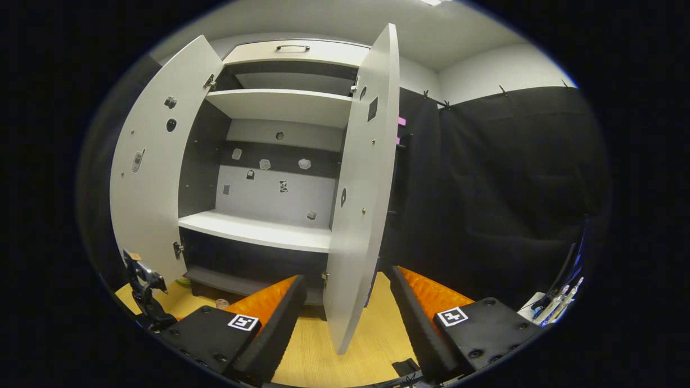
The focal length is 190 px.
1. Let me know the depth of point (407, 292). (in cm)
Approximately 9.9 centimeters
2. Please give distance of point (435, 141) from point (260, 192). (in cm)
Approximately 107.8 centimeters
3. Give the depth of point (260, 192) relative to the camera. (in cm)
Approximately 65.3 centimeters
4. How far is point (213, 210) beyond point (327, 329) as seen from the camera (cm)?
Approximately 14.7 centimeters
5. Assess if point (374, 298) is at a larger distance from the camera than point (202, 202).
Yes
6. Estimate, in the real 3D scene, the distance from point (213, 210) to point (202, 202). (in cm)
Approximately 10.6 centimeters
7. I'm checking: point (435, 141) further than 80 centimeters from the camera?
Yes
